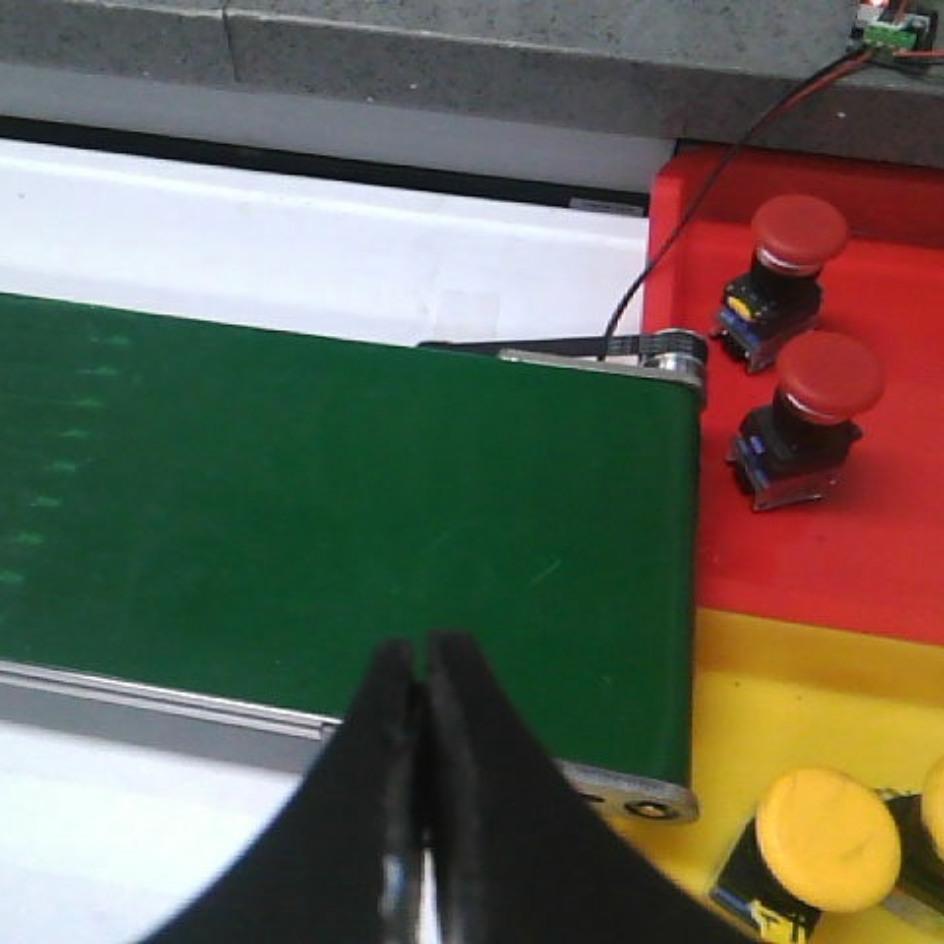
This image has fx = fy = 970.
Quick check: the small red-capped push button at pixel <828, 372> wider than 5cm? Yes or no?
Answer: No
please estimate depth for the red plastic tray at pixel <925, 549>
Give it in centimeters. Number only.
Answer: 39.9
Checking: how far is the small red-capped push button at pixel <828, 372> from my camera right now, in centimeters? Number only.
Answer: 35.7
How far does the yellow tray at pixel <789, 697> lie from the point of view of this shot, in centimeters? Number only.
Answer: 36.6
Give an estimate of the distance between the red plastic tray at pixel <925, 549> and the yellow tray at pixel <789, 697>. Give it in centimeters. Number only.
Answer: 9.2
